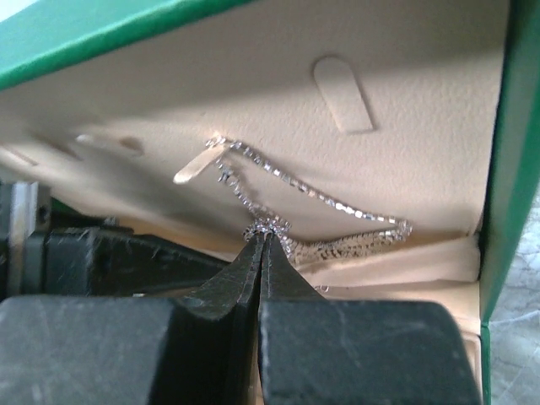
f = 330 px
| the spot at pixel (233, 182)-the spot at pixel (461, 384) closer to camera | the spot at pixel (461, 384) |
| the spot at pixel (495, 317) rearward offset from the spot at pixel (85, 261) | 97 mm |
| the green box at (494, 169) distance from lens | 80 mm |
